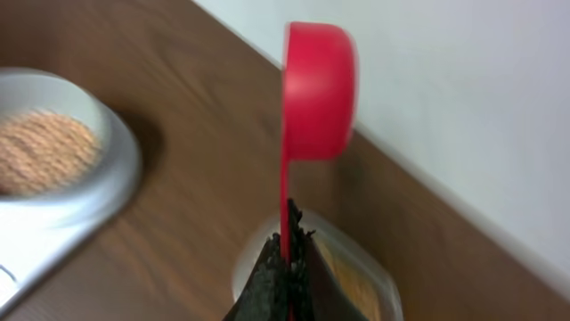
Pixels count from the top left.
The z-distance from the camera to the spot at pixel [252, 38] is four hundred sixty-two millimetres.
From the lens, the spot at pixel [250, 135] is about three hundred ninety-eight millimetres away.
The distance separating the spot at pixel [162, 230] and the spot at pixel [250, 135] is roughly one hundred sixty-four millimetres.
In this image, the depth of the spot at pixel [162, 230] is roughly three hundred eleven millimetres.
